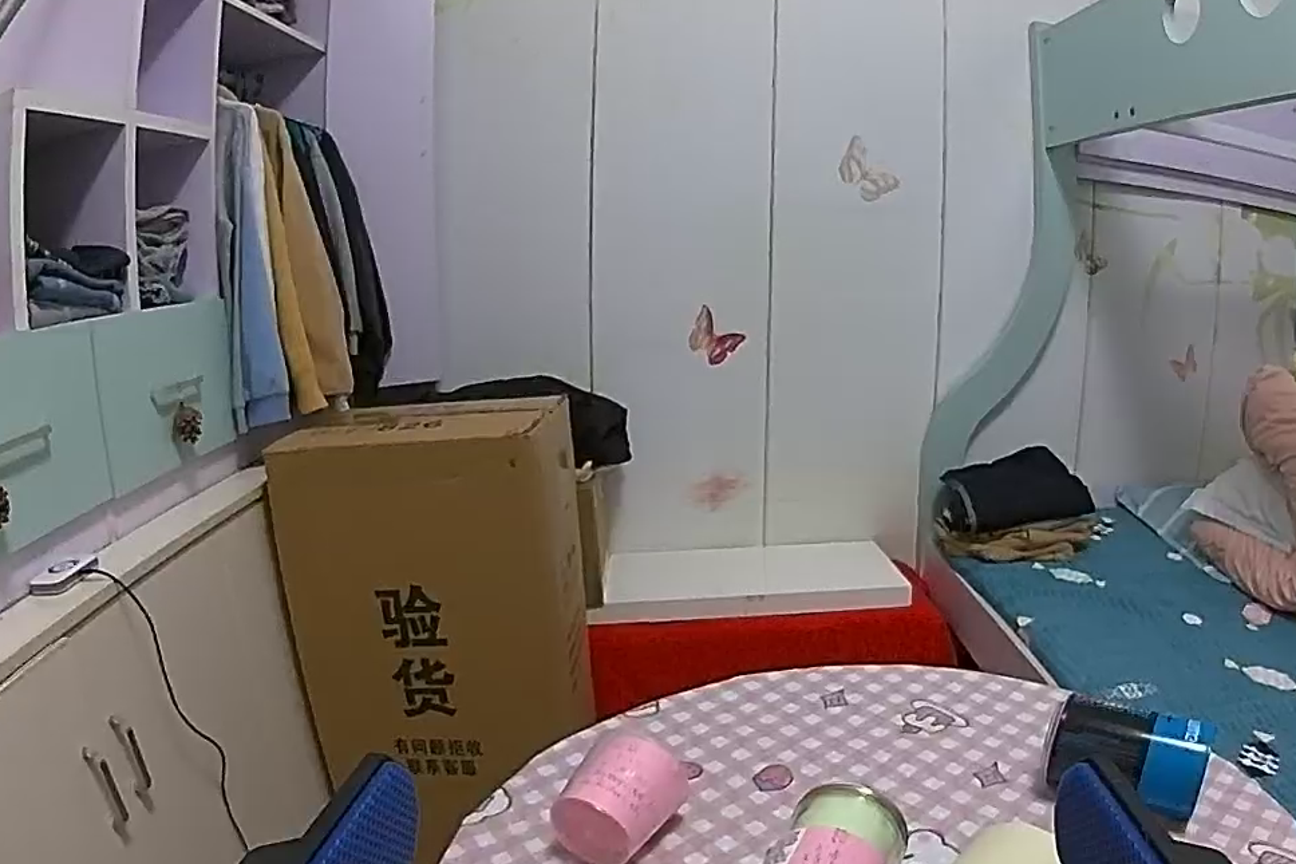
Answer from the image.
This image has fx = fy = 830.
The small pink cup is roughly 6 cm across.
